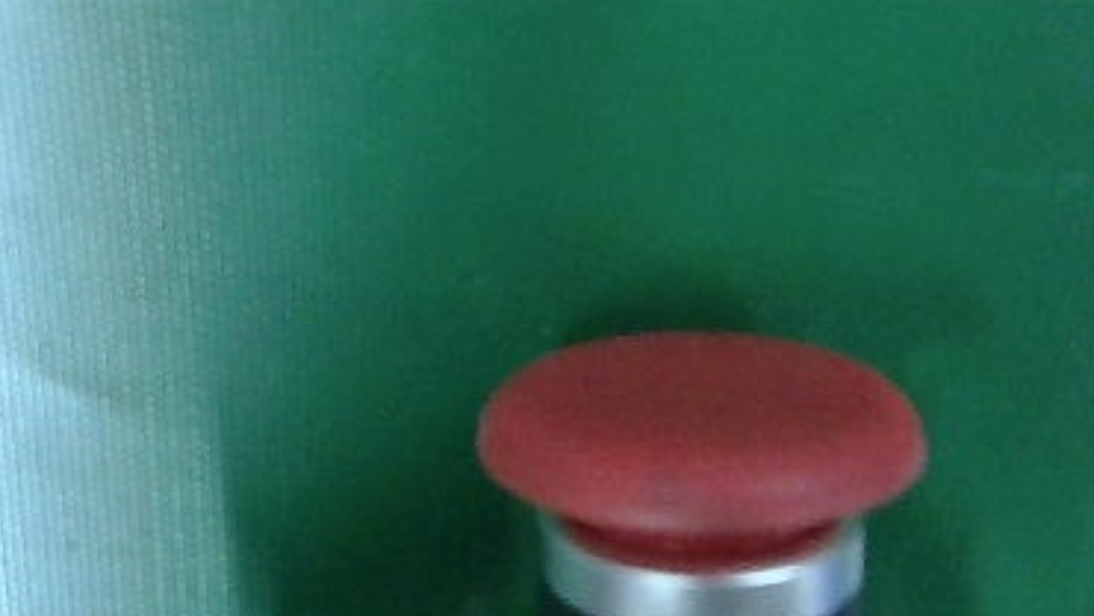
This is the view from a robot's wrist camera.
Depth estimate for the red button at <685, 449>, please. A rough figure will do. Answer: 12 cm
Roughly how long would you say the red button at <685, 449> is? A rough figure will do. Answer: 4 cm
